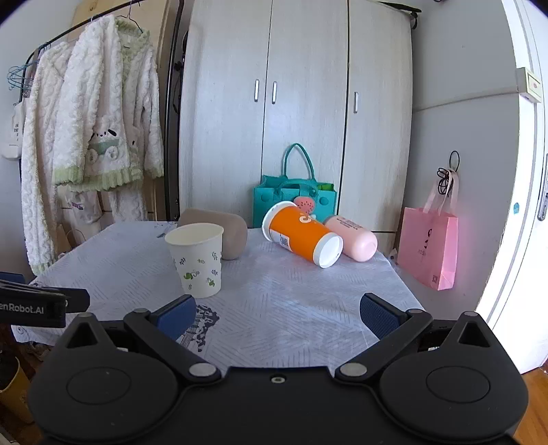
Prompt: If the pink bottle located at column 358, row 241 were pushed a little toward the left edge of the frame, would it get farther from the centre? Format: JSON
Response: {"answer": "no"}

Prompt: Would the white paper cup located at column 195, row 244 need a longer hook than the pink bottle located at column 358, row 241 to pull it in to the camera? Format: JSON
Response: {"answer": "no"}

Prompt: Suppose the orange cup located at column 286, row 226 is centered in the frame; which way should the camera turn to center the white paper cup located at column 195, row 244 instead, right or left? Format: JSON
Response: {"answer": "left"}

Prompt: Which side of the orange cup located at column 286, row 226, right or left as the camera sees it, would you poke so that it slides farther from the white paper cup located at column 195, row 244? Format: JSON
Response: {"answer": "left"}

Prompt: If pixel size alone were used to judge real size, would that method underestimate or overestimate the orange cup located at column 286, row 226 relative to the white paper cup located at column 195, row 244? Format: JSON
Response: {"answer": "underestimate"}

